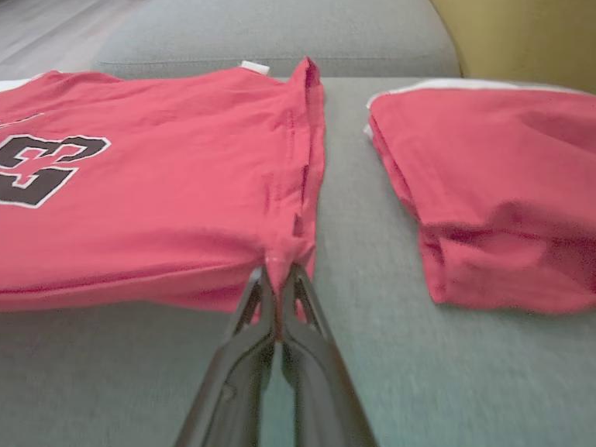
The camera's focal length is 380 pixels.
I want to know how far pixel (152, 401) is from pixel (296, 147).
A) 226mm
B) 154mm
B
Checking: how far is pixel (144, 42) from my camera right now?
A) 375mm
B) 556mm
B
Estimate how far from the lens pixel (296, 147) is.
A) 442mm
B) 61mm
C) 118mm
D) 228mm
D
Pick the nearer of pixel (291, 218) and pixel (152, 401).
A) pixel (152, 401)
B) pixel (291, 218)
A
